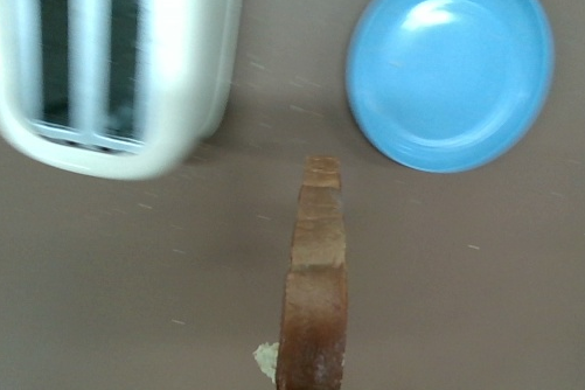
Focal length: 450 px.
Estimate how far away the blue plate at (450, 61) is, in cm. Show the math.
True span: about 20.4 cm
Edge pixels: (349, 51), (550, 78)
Apparent span = sqrt((550 - 349)^2 + (78 - 51)^2) = 203 px
Depth = focal length * true span / apparent span = 450 * 20.4 / 203 = 45.2 cm
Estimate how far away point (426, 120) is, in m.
0.478
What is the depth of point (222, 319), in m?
0.574
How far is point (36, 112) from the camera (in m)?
0.298
